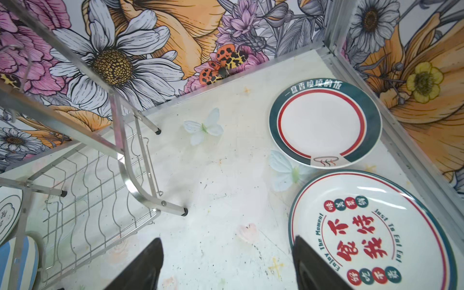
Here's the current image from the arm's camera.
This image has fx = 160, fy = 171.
sideways offset the red-lettered plate at x=371, y=235 vs gripper

Roughly 227mm right for the red-lettered plate at x=371, y=235.

The teal-rimmed plate at x=325, y=125, left or right of the fingertips, and how much?

Roughly 205mm right for the teal-rimmed plate at x=325, y=125.

How far ahead along the tool axis is the red-lettered plate at x=371, y=235 from the TCP?

Roughly 114mm ahead of the tips.

